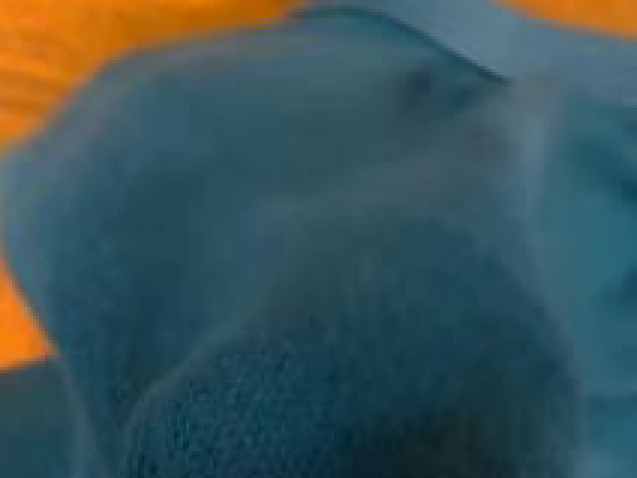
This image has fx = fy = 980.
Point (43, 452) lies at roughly 29.8cm from the camera.
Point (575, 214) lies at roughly 39.3cm from the camera.
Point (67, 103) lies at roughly 31.5cm from the camera.
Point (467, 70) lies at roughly 37.7cm from the camera.
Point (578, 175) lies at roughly 39.2cm from the camera.
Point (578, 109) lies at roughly 39.4cm from the camera.
